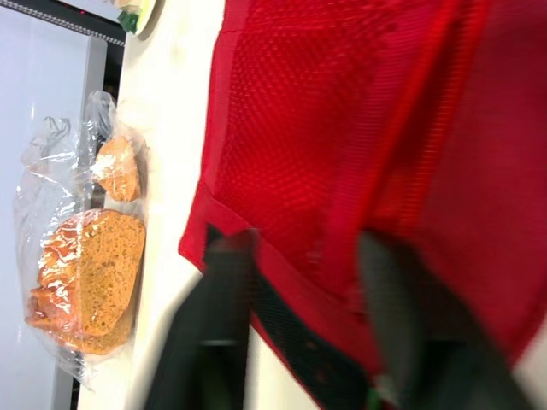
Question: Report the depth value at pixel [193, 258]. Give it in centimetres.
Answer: 20.5

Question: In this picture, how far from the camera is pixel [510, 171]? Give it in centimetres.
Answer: 9.6

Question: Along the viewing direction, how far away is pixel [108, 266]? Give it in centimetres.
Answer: 29.8

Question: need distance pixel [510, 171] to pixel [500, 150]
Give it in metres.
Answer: 0.007

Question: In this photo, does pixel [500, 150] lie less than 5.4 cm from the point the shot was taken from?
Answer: No

